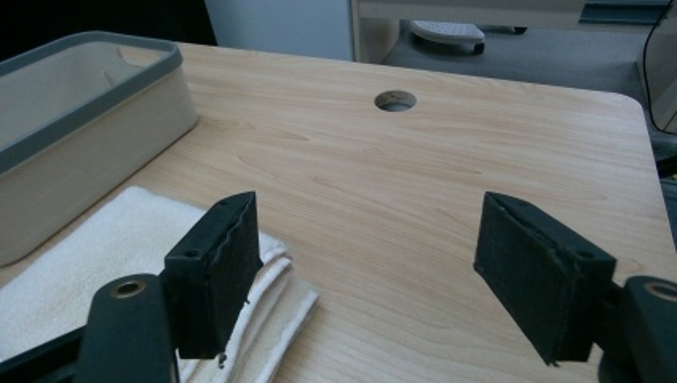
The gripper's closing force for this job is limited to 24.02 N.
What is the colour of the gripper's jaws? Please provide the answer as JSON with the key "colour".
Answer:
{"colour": "black"}
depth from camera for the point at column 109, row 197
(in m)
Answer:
0.335m
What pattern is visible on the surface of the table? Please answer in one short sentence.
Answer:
The table surface displays a light wood-grain pattern.
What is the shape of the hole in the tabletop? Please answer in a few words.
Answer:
Round
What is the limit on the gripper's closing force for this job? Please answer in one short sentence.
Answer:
The gripper's closing force is limited to 24.02 N.
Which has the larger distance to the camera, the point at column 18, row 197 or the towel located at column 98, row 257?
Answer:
the point at column 18, row 197
